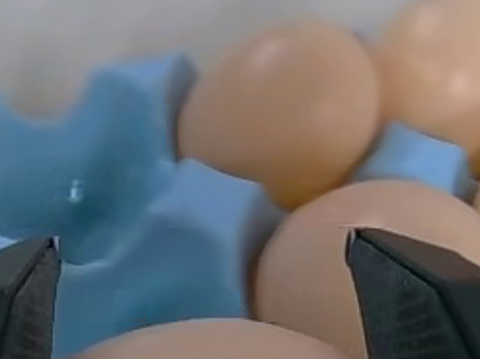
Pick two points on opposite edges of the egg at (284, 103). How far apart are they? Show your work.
Actual span ≈ 3.9 cm
Edge pixels: (213, 66), (369, 147)
Span in pixels = √((369 − 213)² + (147 − 66)²) = 176 px
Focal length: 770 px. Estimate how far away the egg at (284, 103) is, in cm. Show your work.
Depth = focal length × actual span / span in pixels = 770 × 3.9 / 176 = 17.1 cm
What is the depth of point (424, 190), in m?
0.138
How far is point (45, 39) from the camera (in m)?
0.234
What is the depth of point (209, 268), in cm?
14.8
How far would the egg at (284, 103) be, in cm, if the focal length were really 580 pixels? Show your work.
Depth = focal length × actual span / span in pixels = 580 × 3.9 / 176 = 12.9 cm
